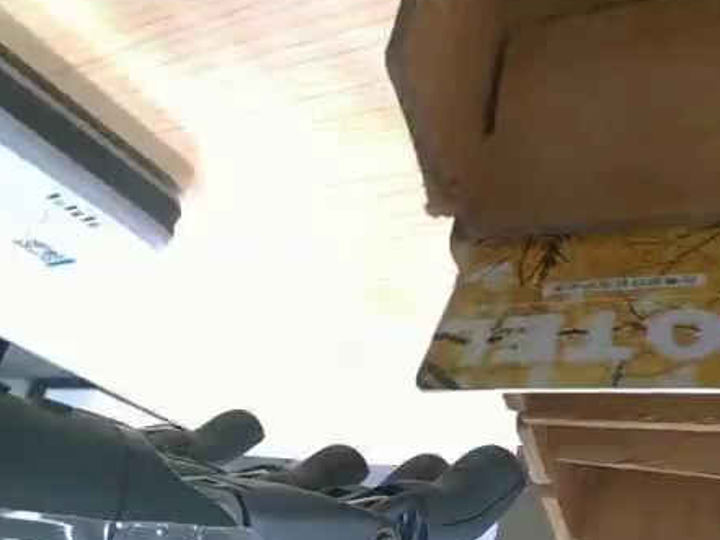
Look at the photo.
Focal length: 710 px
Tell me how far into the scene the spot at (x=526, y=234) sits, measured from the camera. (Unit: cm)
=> 12.4
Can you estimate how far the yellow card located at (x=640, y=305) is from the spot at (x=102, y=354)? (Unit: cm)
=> 51.3
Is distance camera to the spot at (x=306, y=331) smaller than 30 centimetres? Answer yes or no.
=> No.
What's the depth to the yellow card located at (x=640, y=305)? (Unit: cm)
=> 10.0
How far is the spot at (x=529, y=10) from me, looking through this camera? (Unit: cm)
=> 14.9
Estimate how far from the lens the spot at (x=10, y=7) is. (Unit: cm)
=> 22.2
